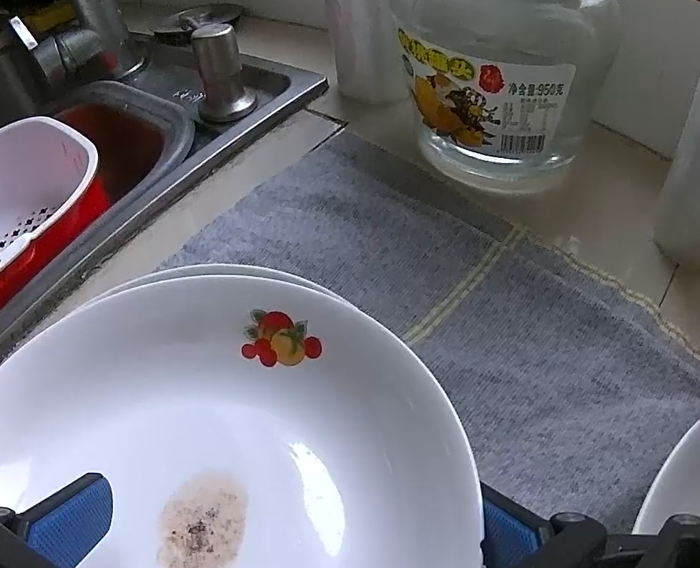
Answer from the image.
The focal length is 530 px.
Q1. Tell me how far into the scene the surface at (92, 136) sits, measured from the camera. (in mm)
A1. 389 mm

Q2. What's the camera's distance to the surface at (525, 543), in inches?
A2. 3.7 in

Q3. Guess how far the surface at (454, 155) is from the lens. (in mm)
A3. 267 mm

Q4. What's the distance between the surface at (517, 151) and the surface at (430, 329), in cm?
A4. 10.3 cm

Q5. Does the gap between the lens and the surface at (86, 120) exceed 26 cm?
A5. yes

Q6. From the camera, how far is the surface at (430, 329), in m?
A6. 0.216 m

